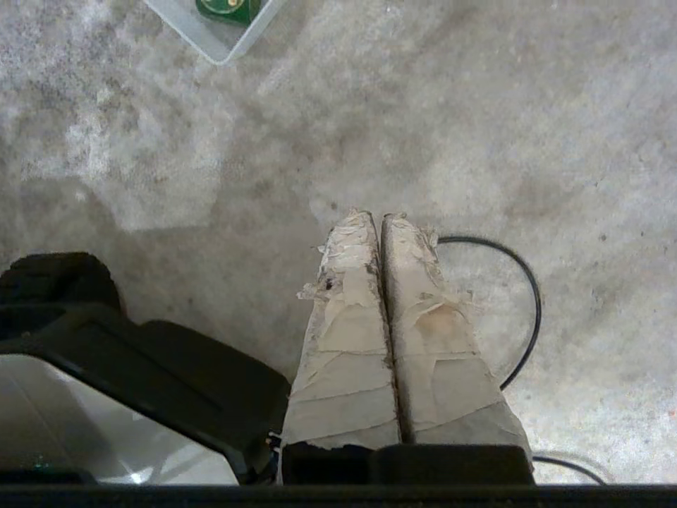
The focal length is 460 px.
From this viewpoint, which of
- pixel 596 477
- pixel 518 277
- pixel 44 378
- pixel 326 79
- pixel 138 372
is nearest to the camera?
pixel 44 378

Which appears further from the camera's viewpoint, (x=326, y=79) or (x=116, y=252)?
(x=116, y=252)

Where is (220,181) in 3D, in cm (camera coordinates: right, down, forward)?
(-13.2, -8.0, 50.3)

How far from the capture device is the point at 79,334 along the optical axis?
1.054 ft

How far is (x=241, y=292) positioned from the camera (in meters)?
0.54

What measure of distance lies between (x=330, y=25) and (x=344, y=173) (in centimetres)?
14.8

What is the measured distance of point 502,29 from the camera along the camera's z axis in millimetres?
445

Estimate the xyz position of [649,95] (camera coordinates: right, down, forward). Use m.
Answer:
(0.316, -0.161, 0.459)

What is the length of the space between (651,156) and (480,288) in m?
0.23

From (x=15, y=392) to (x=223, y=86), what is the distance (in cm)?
33.4

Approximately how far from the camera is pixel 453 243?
513 millimetres

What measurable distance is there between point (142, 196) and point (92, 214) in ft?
0.22

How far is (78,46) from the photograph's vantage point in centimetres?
46.6

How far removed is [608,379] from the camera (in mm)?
568

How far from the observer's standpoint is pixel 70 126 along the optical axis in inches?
19.36

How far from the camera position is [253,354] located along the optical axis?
22.48 inches

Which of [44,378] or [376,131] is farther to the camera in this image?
[376,131]

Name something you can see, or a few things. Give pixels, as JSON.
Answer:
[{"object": "clear box", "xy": [203, 39]}, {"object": "green die", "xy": [229, 9]}]
